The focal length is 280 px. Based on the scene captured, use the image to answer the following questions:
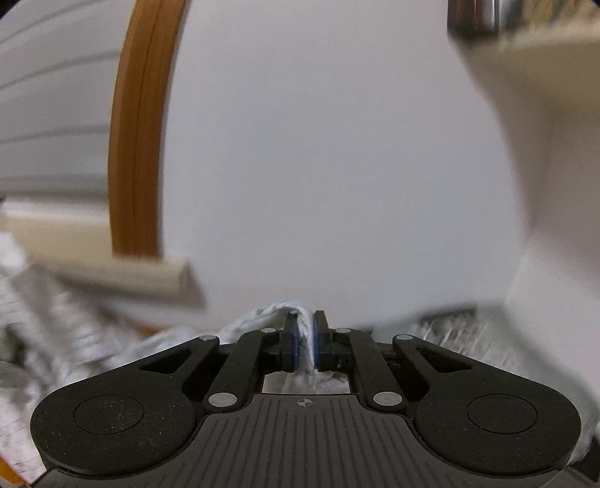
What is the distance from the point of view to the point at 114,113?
247mm

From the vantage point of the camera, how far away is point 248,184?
31.0 cm

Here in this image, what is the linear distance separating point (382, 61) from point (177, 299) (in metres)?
0.405

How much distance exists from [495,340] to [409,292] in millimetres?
173

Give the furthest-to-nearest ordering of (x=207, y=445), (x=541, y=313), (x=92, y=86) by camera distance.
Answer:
1. (x=541, y=313)
2. (x=92, y=86)
3. (x=207, y=445)

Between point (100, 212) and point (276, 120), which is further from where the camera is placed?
point (100, 212)

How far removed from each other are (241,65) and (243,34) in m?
0.042

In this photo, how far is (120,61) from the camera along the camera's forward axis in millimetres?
223

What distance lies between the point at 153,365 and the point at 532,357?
507mm

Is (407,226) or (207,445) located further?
(407,226)

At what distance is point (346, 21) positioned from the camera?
25.3 cm

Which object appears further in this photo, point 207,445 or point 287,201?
point 287,201

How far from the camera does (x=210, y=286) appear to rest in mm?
345

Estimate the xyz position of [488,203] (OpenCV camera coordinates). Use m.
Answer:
(0.281, -0.076, 0.363)

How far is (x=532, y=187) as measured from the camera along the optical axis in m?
0.362

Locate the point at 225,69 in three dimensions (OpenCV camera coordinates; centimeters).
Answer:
(-9.1, -20.7, 26.0)

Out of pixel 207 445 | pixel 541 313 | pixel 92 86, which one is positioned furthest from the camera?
pixel 541 313

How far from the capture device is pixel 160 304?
34.9 centimetres

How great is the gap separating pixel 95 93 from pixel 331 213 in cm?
40.2

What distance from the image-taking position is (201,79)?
25.9cm

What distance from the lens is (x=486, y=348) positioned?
1.125 feet

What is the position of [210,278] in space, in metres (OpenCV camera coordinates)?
(-0.121, 0.033, 0.341)

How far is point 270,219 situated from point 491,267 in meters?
0.374
